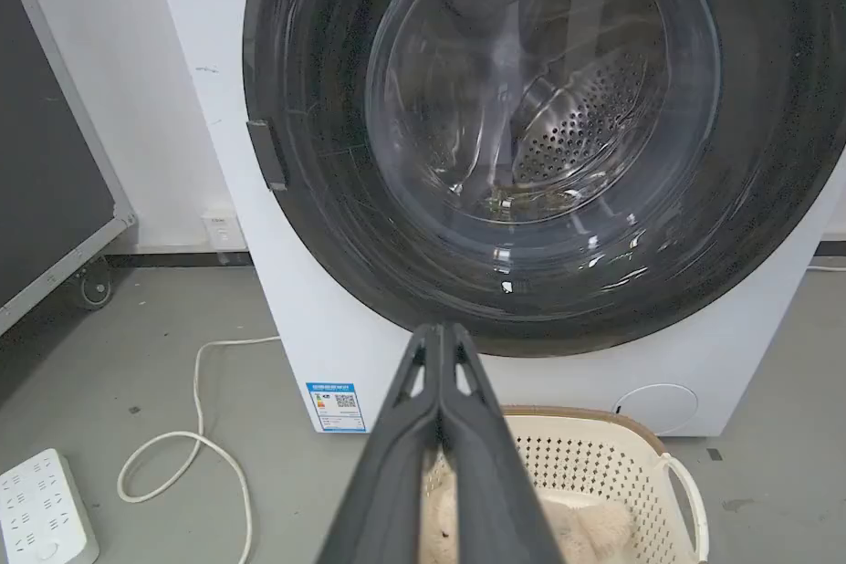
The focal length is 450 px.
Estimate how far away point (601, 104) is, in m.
0.42
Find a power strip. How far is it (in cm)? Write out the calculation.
Location: (52, 548)
Edge pixels: (4, 542), (85, 511)
Span in the image = √((85 − 4)² + (542 − 511)²) = 87 px
True span ≈ 11.2 cm
Depth = focal length × true span / span in the image = 450 × 11.2 / 87 = 57.9 cm
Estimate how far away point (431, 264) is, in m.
0.47
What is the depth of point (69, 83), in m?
0.90
